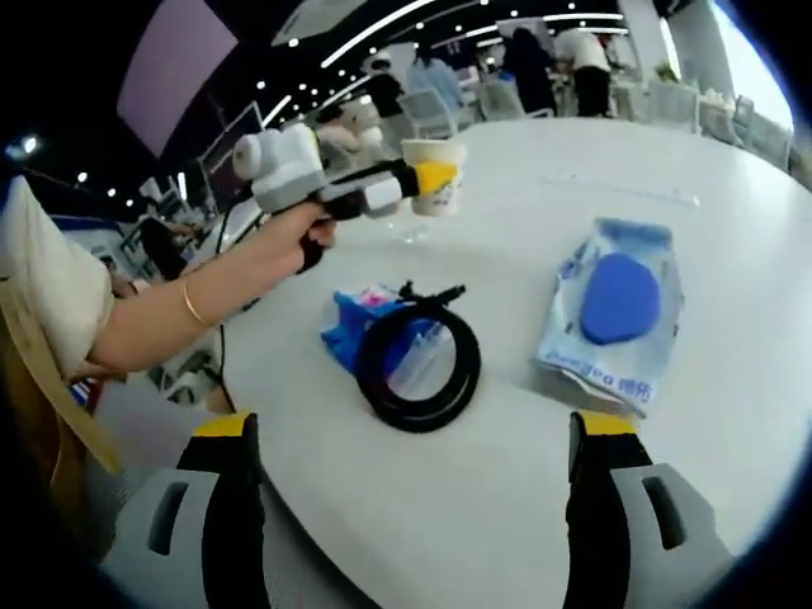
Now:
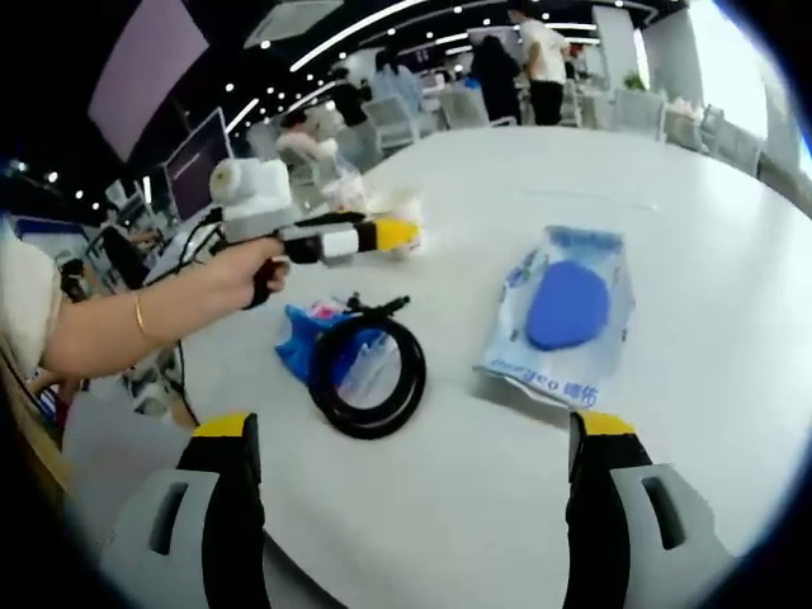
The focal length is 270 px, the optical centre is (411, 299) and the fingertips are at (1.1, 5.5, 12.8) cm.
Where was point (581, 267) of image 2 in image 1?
[631, 259]
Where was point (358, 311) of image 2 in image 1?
[411, 300]
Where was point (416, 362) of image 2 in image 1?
[471, 353]
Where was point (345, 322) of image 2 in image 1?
[397, 312]
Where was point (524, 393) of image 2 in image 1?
[580, 387]
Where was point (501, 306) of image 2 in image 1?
[555, 298]
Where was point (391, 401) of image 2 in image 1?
[443, 393]
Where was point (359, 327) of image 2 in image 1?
[412, 317]
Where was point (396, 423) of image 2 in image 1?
[448, 416]
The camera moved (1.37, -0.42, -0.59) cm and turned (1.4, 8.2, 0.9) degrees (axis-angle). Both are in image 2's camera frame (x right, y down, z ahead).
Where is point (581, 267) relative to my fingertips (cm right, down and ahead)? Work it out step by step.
Same point in image 1: (631, 259)
Lens distortion: too large to triangulate
Depth by eye ≈ 23.6 cm
Right of the camera ≈ 17.5 cm
Down from the camera ≈ -3.4 cm
Offset = (right, down, depth) - fingertips = (17.5, -3.4, 23.6) - (1.1, 5.5, 12.8) = (16.4, -8.9, 10.8) cm
Is that point where the fingertips would close? no
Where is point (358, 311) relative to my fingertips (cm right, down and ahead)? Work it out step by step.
Same point in image 1: (411, 300)
Lens distortion: small
Without the rotation = (411, 300) rotated by (-1.4, -8.2, -0.9) degrees = (372, 307)
Shift in x = 372 - 358 = 14 px
Pixels from centre = 372 - 411 = -39 px
Depth = (focal length × move right - pixels from centre × move ahead) / shift = (270 × 1.37 - (-39) × (-0.59)) / 14 = (369.9 - 23.01) / 14 = 346.89 / 14 = 24.8 cm
Right of the camera = (x - centre x) × depth / focal length = (358 - 411) × 24.8 / 270 = -4.9 cm
Down from the camera = (y - centre y) × depth / focal length = (311 - 299) × 24.8 / 270 = 1.1 cm
Offset = (right, down, depth) - fingertips = (-4.9, 1.1, 24.8) - (1.1, 5.5, 12.8) = (-6.0, -4.4, 12.0) cm
Is that point where the fingertips would close? no
